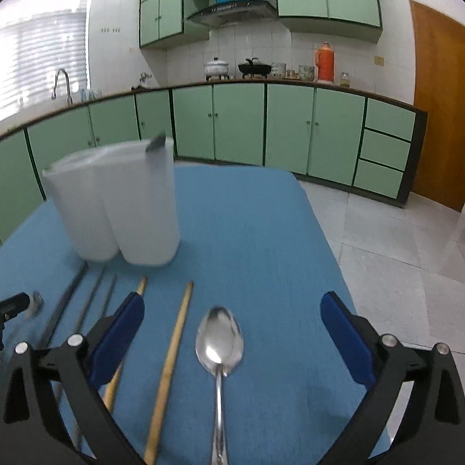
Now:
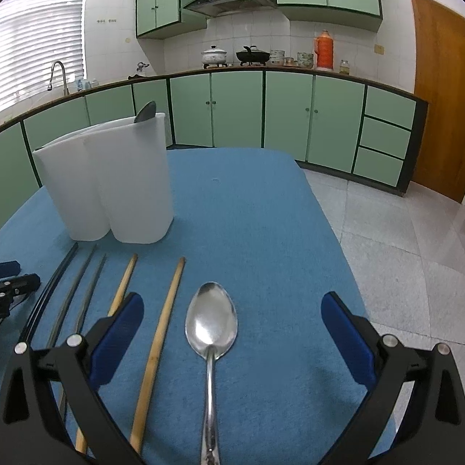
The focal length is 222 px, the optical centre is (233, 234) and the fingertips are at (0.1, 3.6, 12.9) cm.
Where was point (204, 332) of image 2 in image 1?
[213, 352]
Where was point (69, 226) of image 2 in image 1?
[76, 244]
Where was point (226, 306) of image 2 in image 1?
[233, 327]
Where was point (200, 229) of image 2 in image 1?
[206, 252]
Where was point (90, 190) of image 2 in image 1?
[99, 213]
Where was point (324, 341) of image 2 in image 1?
[322, 359]
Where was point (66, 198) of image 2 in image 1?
[76, 217]
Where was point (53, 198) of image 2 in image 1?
[62, 217]
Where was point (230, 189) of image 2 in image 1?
[235, 210]
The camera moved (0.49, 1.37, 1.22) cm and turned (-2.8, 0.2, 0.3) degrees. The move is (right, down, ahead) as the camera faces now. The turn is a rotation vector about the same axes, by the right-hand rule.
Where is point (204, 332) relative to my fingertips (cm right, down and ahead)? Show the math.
Match in image 1: (213, 352)
Lens distortion: too large to triangulate
Depth ≈ 13.7 cm
Right of the camera ≈ -1.9 cm
Down from the camera ≈ 6.5 cm
Offset = (right, down, depth) − fingertips = (-1.9, 6.5, 13.7) − (0.1, 3.6, 12.9) = (-2.0, 2.9, 0.8) cm
Between the fingers? no
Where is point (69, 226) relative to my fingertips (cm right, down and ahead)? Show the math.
Match in image 1: (76, 244)
Lens distortion: too large to triangulate
Depth ≈ 21.5 cm
Right of the camera ≈ -19.9 cm
Down from the camera ≈ -0.9 cm
Offset = (right, down, depth) − fingertips = (-19.9, -0.9, 21.5) − (0.1, 3.6, 12.9) = (-20.0, -4.5, 8.6) cm
Between the fingers? no
